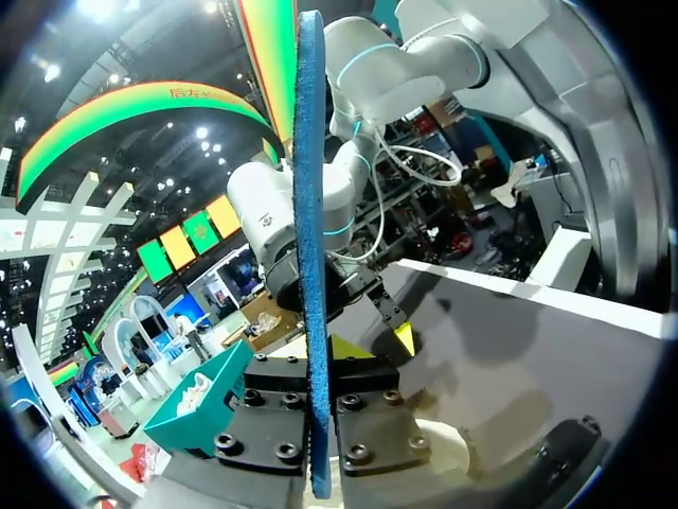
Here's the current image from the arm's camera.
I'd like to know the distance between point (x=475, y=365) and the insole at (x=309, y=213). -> Approximately 33 cm
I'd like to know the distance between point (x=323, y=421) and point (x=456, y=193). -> Approximately 309 cm
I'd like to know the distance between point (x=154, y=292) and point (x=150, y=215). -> Approximately 252 cm
